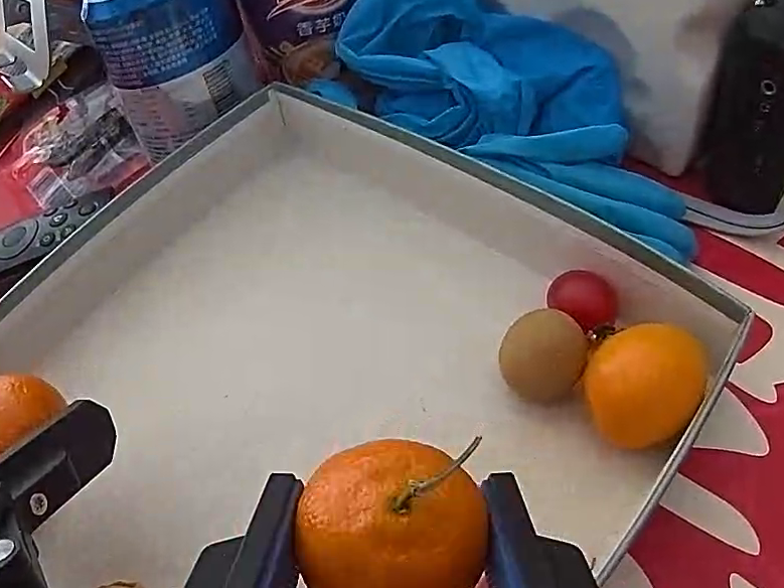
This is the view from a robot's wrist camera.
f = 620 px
(1) Would a 4.9 cm gap between the fingers be too small for the brown kiwi-like fruit at pixel (544, 345)?
1. Yes 2. No
Solution: 2.
(2) Is it left or right that the brown kiwi-like fruit at pixel (544, 345) needs to move in order to be horizontally centred in the image?
1. left 2. right
Solution: 1.
(3) Tell me: right or left, which way does the cherry tomato at pixel (584, 295) have to move to be centred across the width of the photo?
1. left 2. right
Solution: 1.
